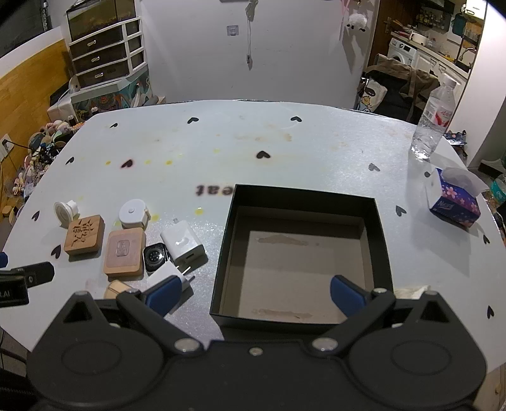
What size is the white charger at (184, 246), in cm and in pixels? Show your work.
True size ≈ 5.6 cm
Endpoints: (172, 225), (192, 260)
Size in pixels = √((192 − 172)² + (260 − 225)²) = 40 px
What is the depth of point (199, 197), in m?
0.385
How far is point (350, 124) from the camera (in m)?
0.536
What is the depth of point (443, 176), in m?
0.344
